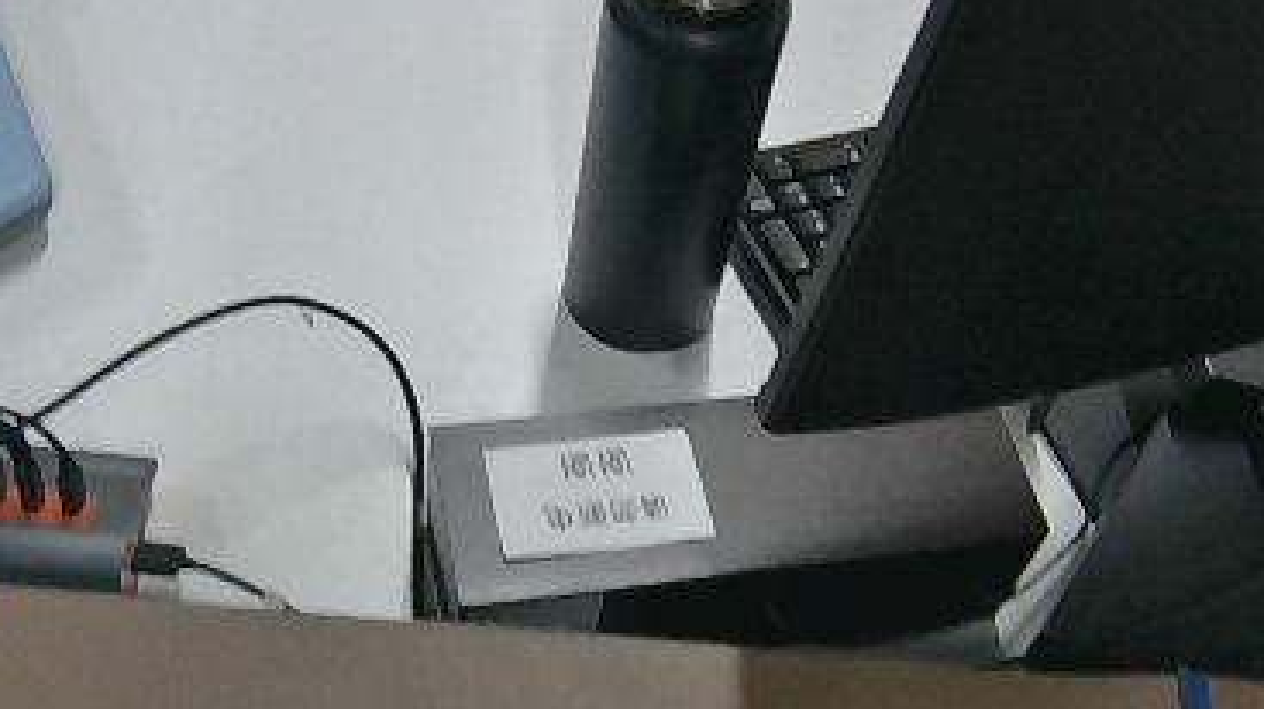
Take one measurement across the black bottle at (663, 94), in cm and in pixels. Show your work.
Actual size ≈ 6.4 cm
Endpoints: (595, 84), (761, 110)
Apparent size = √((761 − 595)² + (110 − 84)²) = 168 px
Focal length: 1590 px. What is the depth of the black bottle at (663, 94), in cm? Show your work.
Depth = focal length × actual size ÷ apparent size = 1590 × 6.4 ÷ 168 = 60.6 cm
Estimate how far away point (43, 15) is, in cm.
80.2
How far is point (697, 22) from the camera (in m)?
0.573
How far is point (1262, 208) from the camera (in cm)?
48.9
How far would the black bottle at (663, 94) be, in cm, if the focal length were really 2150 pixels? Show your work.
Depth = focal length × actual size ÷ apparent size = 2150 × 6.4 ÷ 168 = 81.9 cm
